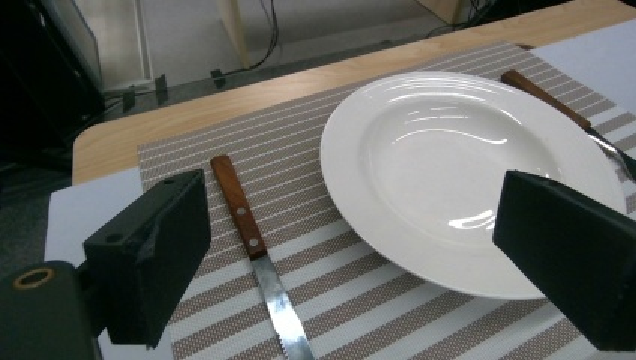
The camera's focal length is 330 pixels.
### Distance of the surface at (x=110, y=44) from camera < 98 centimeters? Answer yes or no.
No.

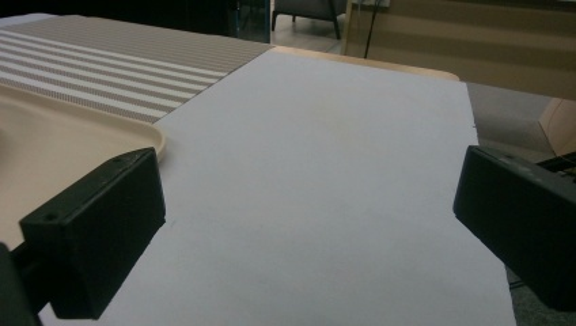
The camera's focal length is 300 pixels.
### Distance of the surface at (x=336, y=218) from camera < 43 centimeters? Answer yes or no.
Yes.

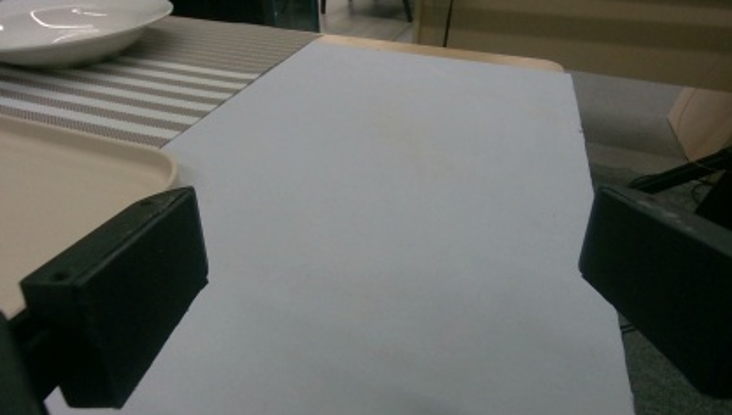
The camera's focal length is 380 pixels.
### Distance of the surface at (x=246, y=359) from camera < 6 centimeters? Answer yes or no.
No.

